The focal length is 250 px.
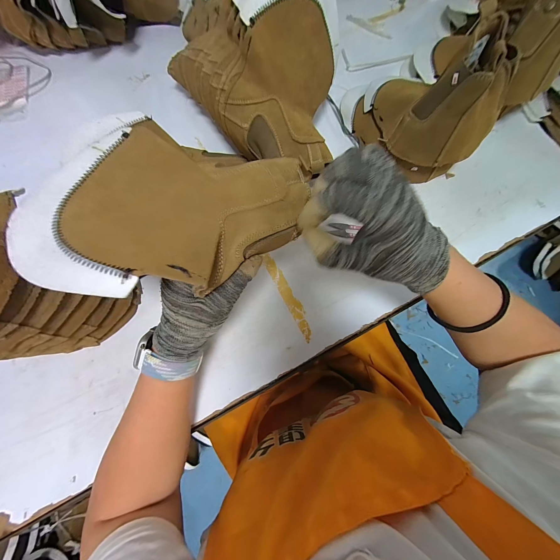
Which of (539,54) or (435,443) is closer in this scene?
(435,443)

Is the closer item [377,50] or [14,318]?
[14,318]

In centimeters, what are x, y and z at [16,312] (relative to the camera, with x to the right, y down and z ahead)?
(-24.4, 3.0, 23.1)

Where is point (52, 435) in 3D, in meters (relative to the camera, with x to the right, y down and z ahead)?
(-0.301, 0.206, 0.331)

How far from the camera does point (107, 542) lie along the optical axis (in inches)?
8.82

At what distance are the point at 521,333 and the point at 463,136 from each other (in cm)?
28.0

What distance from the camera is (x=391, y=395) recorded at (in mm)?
424

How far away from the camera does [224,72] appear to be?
0.35 meters

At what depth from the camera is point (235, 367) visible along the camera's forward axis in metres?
0.35

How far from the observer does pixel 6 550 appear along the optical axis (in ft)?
2.45

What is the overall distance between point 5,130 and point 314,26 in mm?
618

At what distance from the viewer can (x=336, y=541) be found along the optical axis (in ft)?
0.55

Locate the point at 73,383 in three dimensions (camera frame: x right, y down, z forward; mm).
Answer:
(-288, 144, 349)

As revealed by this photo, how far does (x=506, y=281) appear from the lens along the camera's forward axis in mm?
1185

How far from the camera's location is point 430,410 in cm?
40.3

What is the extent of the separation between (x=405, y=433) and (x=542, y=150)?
1.926 ft

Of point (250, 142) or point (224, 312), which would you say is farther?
point (250, 142)

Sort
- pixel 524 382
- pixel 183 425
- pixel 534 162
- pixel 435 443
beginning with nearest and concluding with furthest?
pixel 435 443, pixel 524 382, pixel 183 425, pixel 534 162

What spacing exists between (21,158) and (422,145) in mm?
733

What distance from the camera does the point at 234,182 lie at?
236mm

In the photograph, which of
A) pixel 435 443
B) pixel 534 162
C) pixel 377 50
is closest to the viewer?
pixel 435 443

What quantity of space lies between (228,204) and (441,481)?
0.26m

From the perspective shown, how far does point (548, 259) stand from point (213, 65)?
5.131 feet
